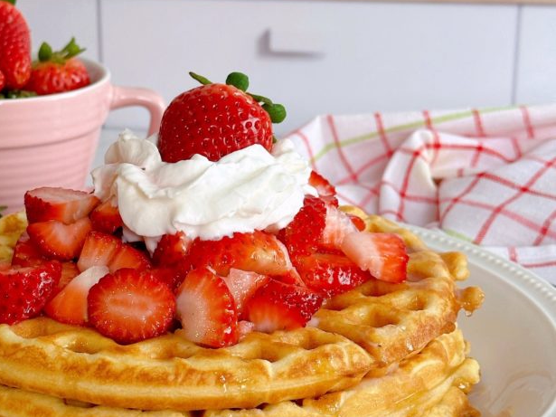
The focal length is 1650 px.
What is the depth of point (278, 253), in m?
0.543
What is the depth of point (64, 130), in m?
0.715
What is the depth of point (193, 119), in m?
0.565
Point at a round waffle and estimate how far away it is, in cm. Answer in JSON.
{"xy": [183, 362], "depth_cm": 50.7}
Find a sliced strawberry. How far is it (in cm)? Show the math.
Location: (241, 253)
Edge pixels: (188, 252), (287, 256)
Apparent size = √((287 − 188)² + (256 − 252)²) = 99 px
Physical size ≈ 3.2 cm
Distance from the camera = focal length × physical size / apparent size = 1650 × 3.2 / 99 = 53.3 cm
